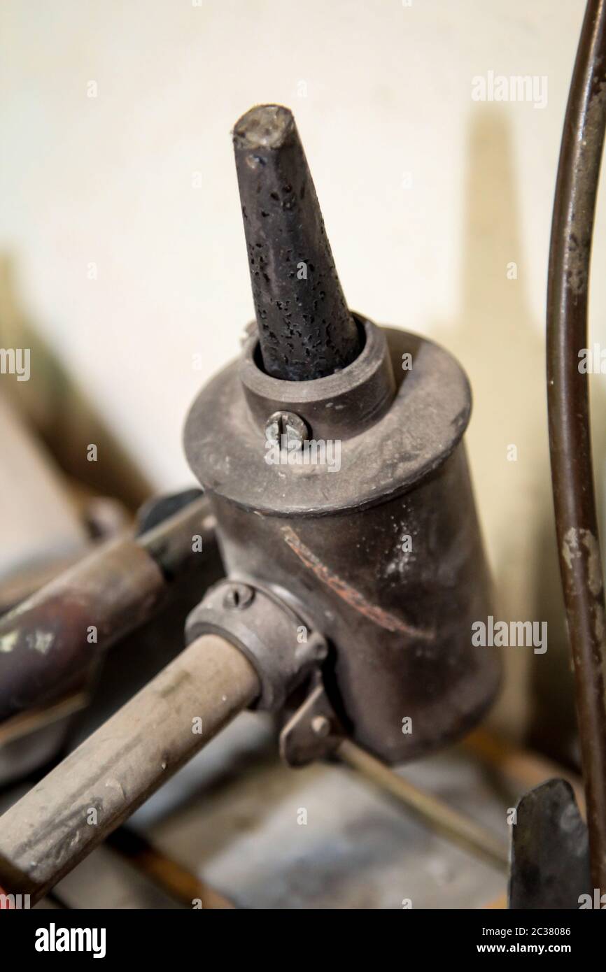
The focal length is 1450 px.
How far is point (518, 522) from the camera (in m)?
0.436
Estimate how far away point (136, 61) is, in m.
0.441
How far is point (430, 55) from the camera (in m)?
0.369
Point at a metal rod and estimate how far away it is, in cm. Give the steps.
Location: (290, 253)
Edge pixels: (259, 107), (315, 377)
Apparent span = sqrt((315 - 259)^2 + (377 - 107)^2) = 276 px
Real span ≈ 5.9 cm
Depth = focal length * real span / apparent span = 1450 * 5.9 / 276 = 31.0 cm
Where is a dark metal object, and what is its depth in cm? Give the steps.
Location: (364, 533)
Edge pixels: (251, 342), (441, 742)
Apparent span = sqrt((441 - 251)^2 + (742 - 342)^2) = 443 px
Real span ≈ 10.4 cm
Depth = focal length * real span / apparent span = 1450 * 10.4 / 443 = 34.0 cm
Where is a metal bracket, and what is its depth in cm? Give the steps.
Location: (261, 635)
Edge pixels: (207, 591), (307, 677)
Apparent span = sqrt((307 - 207)^2 + (677 - 591)^2) = 132 px
Real span ≈ 3.2 cm
Depth = focal length * real span / apparent span = 1450 * 3.2 / 132 = 35.2 cm
